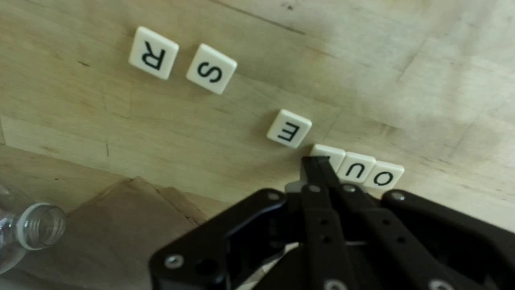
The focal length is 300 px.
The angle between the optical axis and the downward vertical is 38 degrees.
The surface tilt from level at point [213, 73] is 1 degree.
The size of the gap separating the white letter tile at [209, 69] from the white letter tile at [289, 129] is 3.2 cm.
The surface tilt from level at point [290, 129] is 1 degree.
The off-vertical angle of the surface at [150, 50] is 87 degrees.
